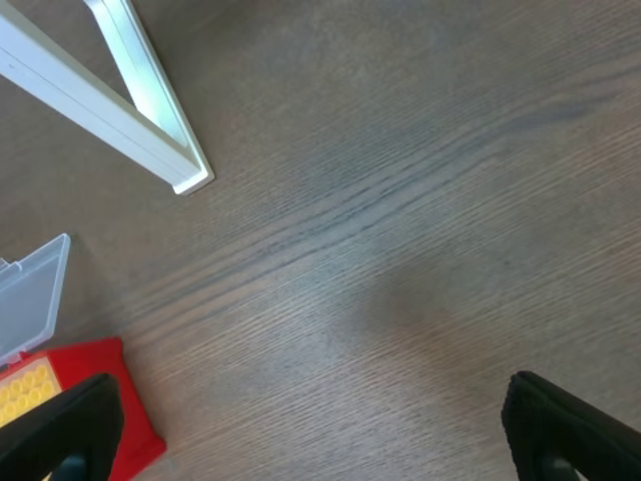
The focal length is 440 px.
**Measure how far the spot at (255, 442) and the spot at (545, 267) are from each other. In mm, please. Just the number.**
195

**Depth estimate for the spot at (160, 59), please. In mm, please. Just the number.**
299

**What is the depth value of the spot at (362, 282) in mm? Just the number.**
257

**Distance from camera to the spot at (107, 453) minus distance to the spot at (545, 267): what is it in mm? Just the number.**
-148

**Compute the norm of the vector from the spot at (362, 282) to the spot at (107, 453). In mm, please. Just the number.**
183

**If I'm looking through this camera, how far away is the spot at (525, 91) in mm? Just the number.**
247

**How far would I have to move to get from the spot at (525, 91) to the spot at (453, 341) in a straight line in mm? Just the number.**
145

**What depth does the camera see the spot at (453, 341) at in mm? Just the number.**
244

